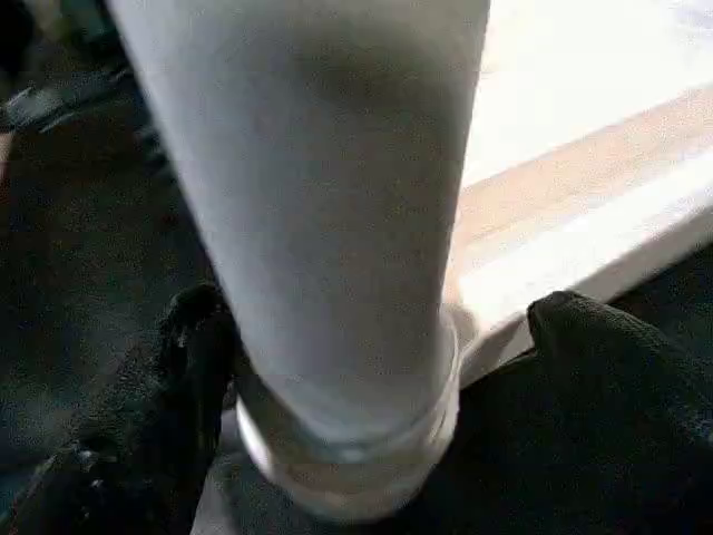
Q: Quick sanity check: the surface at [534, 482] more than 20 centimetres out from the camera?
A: No.
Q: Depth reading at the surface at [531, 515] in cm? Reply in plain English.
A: It's roughly 12.3 centimetres from the lens.
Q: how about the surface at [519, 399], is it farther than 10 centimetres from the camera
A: Yes.
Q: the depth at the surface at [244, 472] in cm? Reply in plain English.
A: It's about 12.9 centimetres away.
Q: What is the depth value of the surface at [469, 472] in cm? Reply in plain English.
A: It's roughly 13.1 centimetres from the lens.
